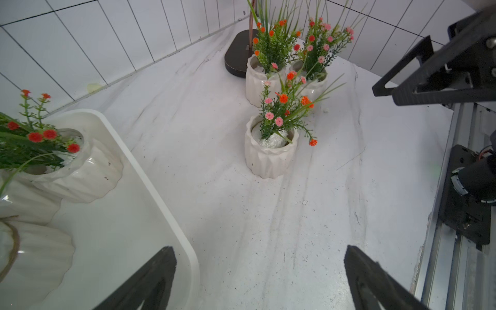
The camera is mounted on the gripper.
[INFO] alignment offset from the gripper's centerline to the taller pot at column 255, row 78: Left 0.1 centimetres, then up 6.0 centimetres.
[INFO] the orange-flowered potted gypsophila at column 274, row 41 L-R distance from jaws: Right 3.2 centimetres.
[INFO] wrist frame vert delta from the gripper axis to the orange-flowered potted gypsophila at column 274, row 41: Up 11.8 centimetres.
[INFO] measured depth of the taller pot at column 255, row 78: 36.0 centimetres.
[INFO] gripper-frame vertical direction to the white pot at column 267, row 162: Down.
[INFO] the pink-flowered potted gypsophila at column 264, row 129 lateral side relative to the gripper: Right.
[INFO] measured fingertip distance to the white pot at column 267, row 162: 19.3 centimetres.
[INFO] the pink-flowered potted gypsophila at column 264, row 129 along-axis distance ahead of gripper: 17.1 centimetres.
